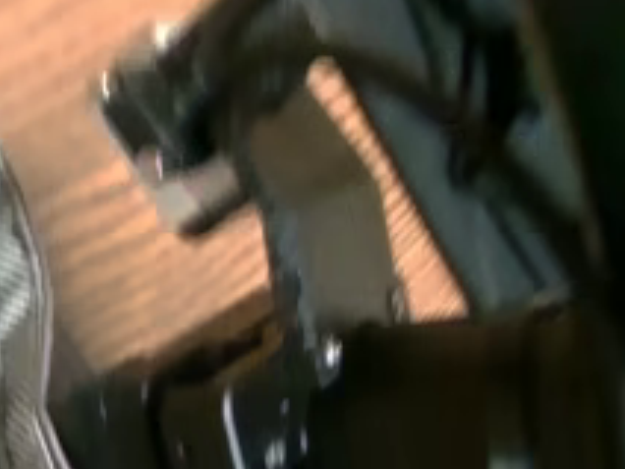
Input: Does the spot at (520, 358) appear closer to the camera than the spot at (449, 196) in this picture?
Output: Yep.
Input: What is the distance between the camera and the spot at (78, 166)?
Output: 299 mm.
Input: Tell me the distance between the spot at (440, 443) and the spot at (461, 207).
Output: 293 mm.
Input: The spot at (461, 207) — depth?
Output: 457 mm.
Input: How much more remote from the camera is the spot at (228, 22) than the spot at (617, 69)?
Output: 55 mm.
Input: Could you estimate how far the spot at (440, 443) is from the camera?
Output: 171 mm.
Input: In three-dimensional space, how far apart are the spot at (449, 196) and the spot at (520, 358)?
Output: 283 mm.
